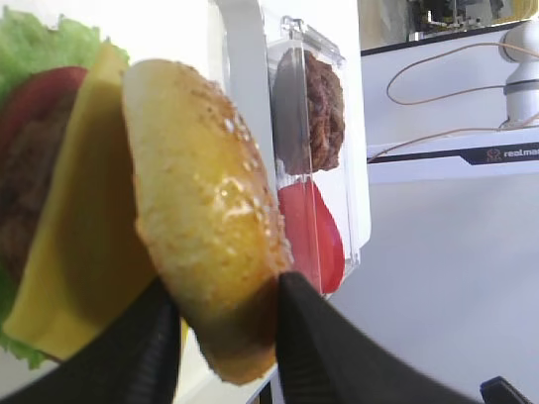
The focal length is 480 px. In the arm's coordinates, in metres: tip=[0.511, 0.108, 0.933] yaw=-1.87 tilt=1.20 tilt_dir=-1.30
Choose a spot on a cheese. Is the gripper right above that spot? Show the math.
Cheese: pixel (77, 257)
Where the gripper would land: (227, 326)
Gap right in the image ≈ -0.019 m
Gap up in the image ≈ 0.017 m
Image right, in the arm's axes = (cos(yaw), sin(yaw)) = (cos(-1.87), sin(-1.87)) = (-0.295, -0.956)
Image up, in the arm's axes = (-sin(yaw), cos(yaw)) = (0.956, -0.295)
Move = gap right · image right + gap up · image up = -0.019 · (-0.295, -0.956) + 0.017 · (0.956, -0.295) = (0.022, 0.013) m
Target = tip + move = (0.511, 0.108) + (0.022, 0.013) = (0.533, 0.121) m
Distance to move = √(0.022² + 0.013²) = 0.026 m
Lined up (within 0.02 m)? 0.026 ≥ 0.02, so no
